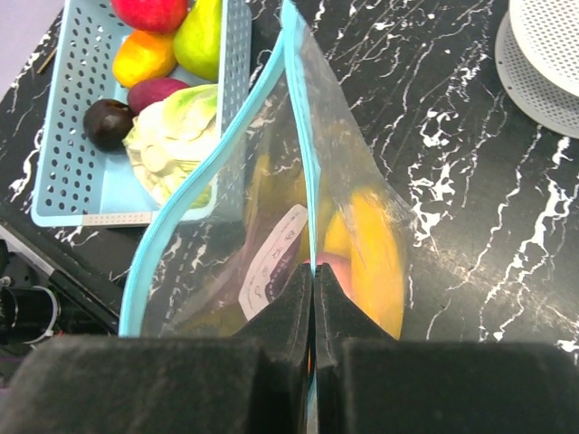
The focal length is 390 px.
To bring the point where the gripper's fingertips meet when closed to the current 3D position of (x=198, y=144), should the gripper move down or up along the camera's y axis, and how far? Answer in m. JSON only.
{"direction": "up", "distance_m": 0.091}

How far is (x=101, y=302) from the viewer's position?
0.477 meters

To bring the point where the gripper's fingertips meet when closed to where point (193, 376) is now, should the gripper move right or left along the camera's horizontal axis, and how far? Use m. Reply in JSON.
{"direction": "left", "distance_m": 0.017}

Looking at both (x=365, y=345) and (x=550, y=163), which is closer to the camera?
(x=365, y=345)

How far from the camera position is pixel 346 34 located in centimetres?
45.1

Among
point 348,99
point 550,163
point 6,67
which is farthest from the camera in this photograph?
point 6,67

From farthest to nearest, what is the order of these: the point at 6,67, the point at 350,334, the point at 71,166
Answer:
the point at 6,67, the point at 71,166, the point at 350,334

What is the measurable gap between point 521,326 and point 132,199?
440 mm

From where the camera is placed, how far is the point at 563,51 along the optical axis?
31.0 cm

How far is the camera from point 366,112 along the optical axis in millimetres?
422

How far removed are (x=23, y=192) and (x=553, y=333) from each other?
0.643 m

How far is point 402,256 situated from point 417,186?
7.3 cm

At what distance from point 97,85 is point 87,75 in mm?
17

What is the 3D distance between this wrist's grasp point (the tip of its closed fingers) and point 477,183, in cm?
28.8

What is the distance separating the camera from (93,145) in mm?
470

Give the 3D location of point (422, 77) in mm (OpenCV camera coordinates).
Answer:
(144, -150, 412)

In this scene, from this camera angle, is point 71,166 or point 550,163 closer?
point 550,163

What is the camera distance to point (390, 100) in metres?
0.417

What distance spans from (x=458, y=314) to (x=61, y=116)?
0.474 meters

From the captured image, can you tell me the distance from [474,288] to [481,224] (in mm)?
62

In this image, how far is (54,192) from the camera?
0.442 metres

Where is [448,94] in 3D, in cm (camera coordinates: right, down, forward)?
(16.6, -12.8, 39.9)

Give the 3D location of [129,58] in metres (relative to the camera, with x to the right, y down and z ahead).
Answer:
(-0.187, -0.187, 0.477)

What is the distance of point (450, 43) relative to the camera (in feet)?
1.345

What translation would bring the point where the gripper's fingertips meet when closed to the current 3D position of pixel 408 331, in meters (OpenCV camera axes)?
(0.104, 0.088, 0.214)

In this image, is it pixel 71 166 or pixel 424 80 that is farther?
pixel 71 166

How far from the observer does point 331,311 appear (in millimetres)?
96
